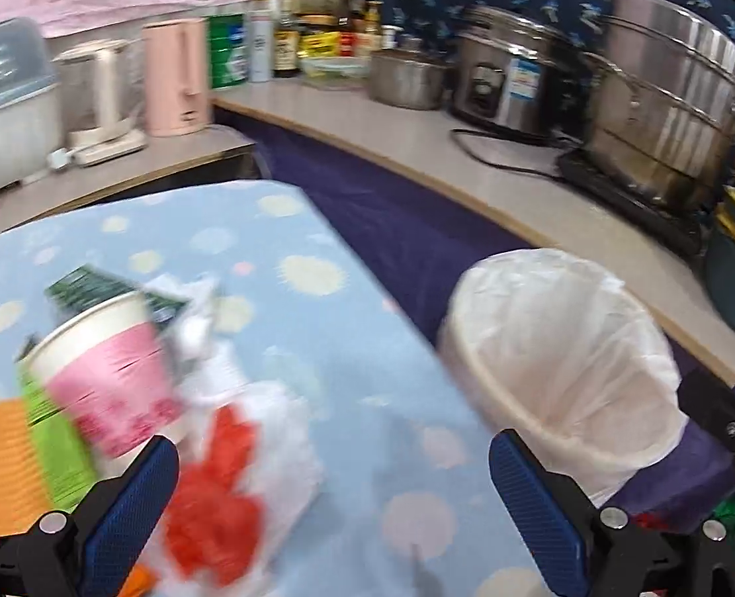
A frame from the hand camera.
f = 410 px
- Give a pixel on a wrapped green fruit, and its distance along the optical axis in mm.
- The camera can't see the wrapped green fruit from here.
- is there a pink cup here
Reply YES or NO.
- YES
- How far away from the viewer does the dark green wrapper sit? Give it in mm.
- about 243 mm
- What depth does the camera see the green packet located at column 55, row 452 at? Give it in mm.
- about 161 mm
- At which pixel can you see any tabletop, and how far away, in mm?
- column 396, row 525, 215 mm
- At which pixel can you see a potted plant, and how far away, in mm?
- I can't spot any potted plant.
